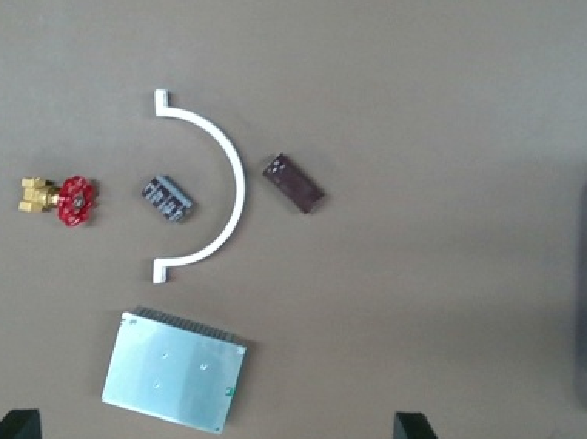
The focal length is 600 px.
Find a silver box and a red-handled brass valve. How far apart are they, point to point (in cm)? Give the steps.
Silver box: at (176, 367), depth ≈ 61.4 cm
Red-handled brass valve: at (73, 197), depth ≈ 60.3 cm
Offset across the image ≈ 20.2 cm
Depth offset = 61.4 − 60.3 = 1.1 cm
Distance = √(offset across the image² + depth offset²) = √(20.2² + 1.1²) = 20.2 cm
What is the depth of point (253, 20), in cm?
61.3
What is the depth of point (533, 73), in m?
0.606
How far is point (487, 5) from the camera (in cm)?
60.1
